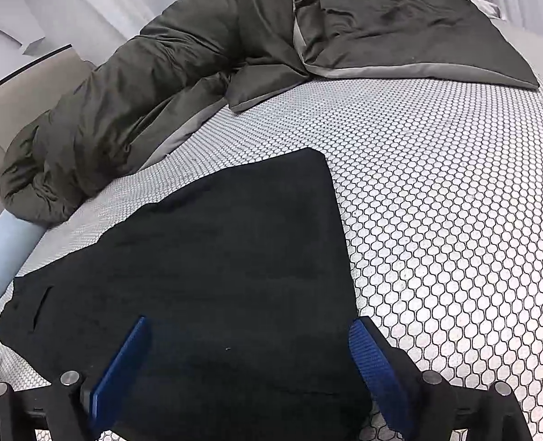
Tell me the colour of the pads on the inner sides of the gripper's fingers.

The pads are dark blue.

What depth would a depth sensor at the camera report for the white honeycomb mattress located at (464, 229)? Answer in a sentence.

I'd estimate 0.188 m.

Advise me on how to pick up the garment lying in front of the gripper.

Pinch a fold or edge of the soft fabric between the fingers and lift slowly so that it doesn't slip or snag.

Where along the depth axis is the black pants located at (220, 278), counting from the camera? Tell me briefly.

Around 0.226 m.

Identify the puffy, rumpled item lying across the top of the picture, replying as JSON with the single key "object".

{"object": "duvet"}

